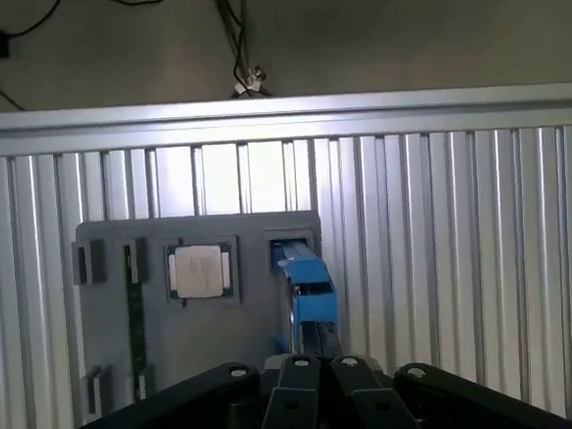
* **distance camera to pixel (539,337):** 340 millimetres.
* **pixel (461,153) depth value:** 336 millimetres.
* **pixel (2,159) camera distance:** 328 millimetres.
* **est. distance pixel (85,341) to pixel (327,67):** 1025 millimetres.
